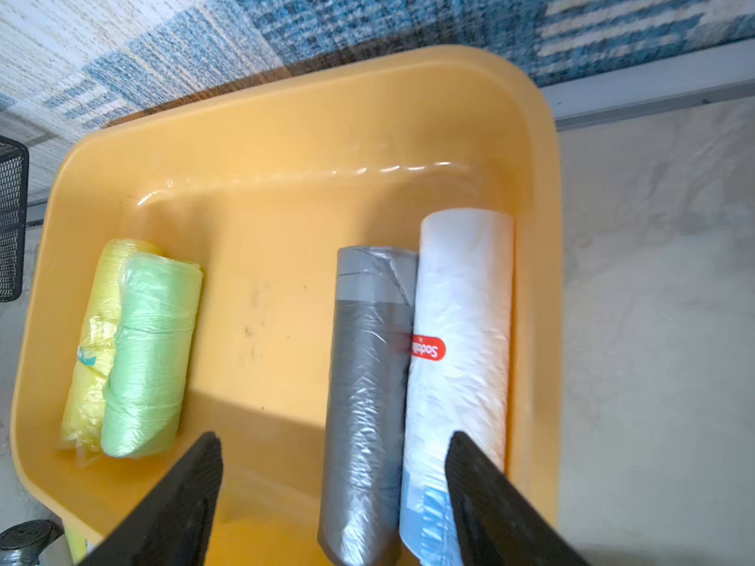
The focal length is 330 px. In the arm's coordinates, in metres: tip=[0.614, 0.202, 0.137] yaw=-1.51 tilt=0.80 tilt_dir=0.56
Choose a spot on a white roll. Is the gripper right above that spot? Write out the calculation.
White roll: pixel (459, 368)
Going straight down, the gripper lands at: (402, 415)
Error right in the image ≈ 0.028 m
Error up in the image ≈ 0.022 m
Image right, in the arm's axes = (cos(yaw), sin(yaw)) = (cos(-1.51), sin(-1.51)) = (0.061, -0.998)
Image up, in the arm's axes = (-sin(yaw), cos(yaw)) = (0.998, 0.061)
Move = error right × image right + error up × image up = 0.028 × (0.061, -0.998) + 0.022 × (0.998, 0.061) = (0.024, -0.027) m
Target = tip + move = (0.614, 0.202) + (0.024, -0.027) = (0.638, 0.175) m
Length of the move = √(0.024² + (-0.027)²) = 0.036 m
Lined up (within 0.02 m)? 0.036 ≥ 0.02, so no
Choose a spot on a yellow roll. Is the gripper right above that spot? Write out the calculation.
Yellow roll: pixel (80, 435)
Going straight down, the gripper lands at: (402, 415)
Error right in the image ≈ -0.247 m
Error up in the image ≈ -0.033 m
Image right, in the arm's axes = (cos(yaw), sin(yaw)) = (cos(-1.51), sin(-1.51)) = (0.061, -0.998)
Image up, in the arm's axes = (-sin(yaw), cos(yaw)) = (0.998, 0.061)
Move = error right × image right + error up × image up = -0.247 × (0.061, -0.998) + (-0.033) × (0.998, 0.061) = (-0.048, 0.244) m
Target = tip + move = (0.614, 0.202) + (-0.048, 0.244) = (0.566, 0.446) m
Length of the move = √((-0.048)² + 0.244²) = 0.249 m
Lined up (within 0.02 m)? 0.249 ≥ 0.02, so no
